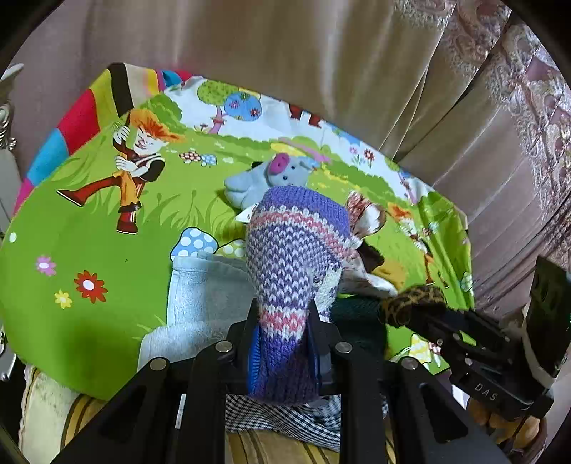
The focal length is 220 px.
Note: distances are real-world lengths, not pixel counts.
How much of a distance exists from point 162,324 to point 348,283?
186 mm

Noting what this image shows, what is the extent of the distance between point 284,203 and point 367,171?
56.5 cm

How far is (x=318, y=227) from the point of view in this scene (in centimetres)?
11.7

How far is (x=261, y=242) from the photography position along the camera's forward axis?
0.11 m

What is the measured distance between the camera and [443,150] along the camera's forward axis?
520 mm

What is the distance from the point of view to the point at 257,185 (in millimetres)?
283

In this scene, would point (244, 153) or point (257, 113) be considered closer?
point (244, 153)

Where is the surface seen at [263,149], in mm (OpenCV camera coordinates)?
(-37, -199, 421)

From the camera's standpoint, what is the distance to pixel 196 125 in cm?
38.8

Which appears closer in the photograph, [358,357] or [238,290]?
[358,357]

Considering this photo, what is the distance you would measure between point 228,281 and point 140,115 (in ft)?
1.06

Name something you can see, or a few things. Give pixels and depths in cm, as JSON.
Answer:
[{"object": "pale grey towel", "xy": [200, 296], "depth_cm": 17.9}, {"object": "cartoon-print sheet", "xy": [107, 232], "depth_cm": 17.8}, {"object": "grey plush elephant", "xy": [264, 178], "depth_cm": 29.0}]

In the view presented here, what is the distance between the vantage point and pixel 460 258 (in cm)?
43.7

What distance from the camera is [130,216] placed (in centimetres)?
20.5

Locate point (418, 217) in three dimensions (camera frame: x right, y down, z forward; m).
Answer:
(0.404, -0.086, 0.554)

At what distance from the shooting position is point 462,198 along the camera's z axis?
58.7 cm

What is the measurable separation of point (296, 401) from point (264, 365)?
0.088 feet

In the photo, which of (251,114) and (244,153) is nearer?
(244,153)
